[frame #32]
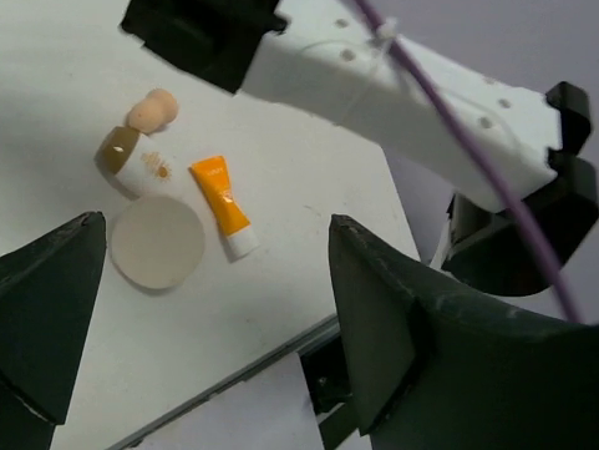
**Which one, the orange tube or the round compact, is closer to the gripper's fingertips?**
the round compact

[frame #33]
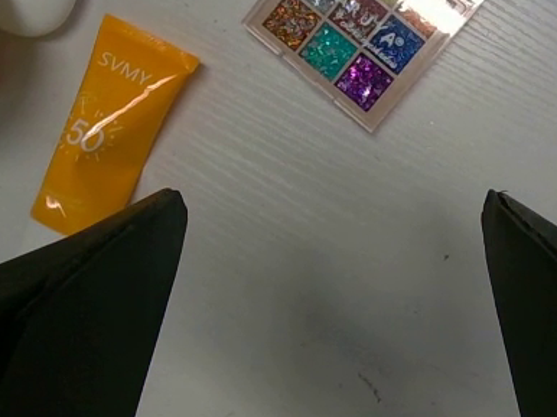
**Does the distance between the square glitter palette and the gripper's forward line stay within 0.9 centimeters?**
no

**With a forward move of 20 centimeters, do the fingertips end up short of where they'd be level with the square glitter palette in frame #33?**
no

